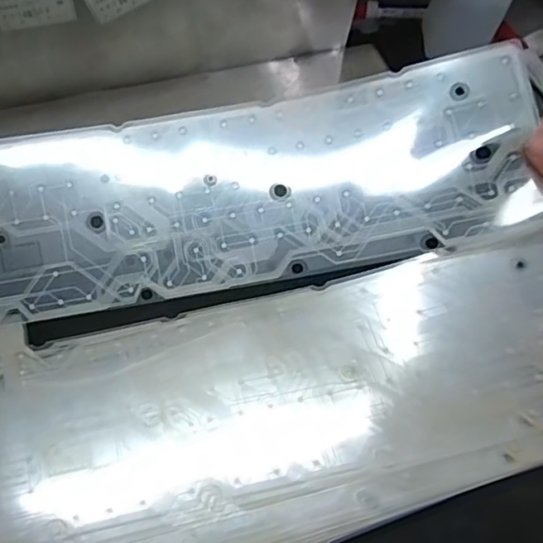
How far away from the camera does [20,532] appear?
272 mm

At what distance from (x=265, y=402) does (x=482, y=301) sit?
0.507 ft

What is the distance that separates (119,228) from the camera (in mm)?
353

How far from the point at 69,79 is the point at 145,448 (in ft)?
1.075

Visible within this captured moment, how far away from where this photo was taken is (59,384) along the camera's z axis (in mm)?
319

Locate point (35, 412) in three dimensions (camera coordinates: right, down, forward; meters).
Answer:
(-0.145, 0.087, 0.307)

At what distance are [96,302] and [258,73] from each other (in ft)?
0.972

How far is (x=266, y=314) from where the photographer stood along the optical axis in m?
0.354

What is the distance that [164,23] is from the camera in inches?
17.79

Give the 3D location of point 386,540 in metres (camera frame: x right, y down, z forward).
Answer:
(0.067, 0.161, 0.321)

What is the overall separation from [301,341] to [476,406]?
0.111 metres

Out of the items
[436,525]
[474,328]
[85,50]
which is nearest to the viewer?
[436,525]

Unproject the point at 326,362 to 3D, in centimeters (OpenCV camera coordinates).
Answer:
(3.3, 5.9, 34.5)

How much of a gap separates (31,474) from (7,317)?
10.5cm

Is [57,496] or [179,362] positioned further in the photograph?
[179,362]

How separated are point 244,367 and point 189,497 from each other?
3.35 inches

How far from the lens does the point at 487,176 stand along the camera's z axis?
1.192 feet

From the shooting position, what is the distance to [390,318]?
14.19 inches

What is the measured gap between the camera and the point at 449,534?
0.322 m

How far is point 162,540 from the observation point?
280mm

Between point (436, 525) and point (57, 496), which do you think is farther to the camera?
point (436, 525)

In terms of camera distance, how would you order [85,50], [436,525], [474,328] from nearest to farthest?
[436,525]
[474,328]
[85,50]

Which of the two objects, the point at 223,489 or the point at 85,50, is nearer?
the point at 223,489
